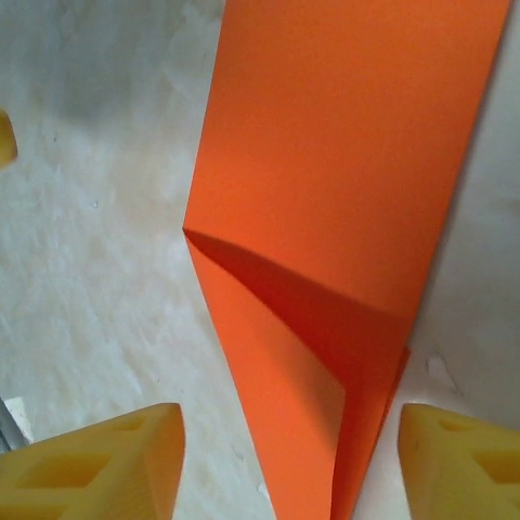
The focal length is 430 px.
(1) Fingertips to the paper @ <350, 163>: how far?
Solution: About 7.2 centimetres
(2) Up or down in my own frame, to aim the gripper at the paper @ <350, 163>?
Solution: Up
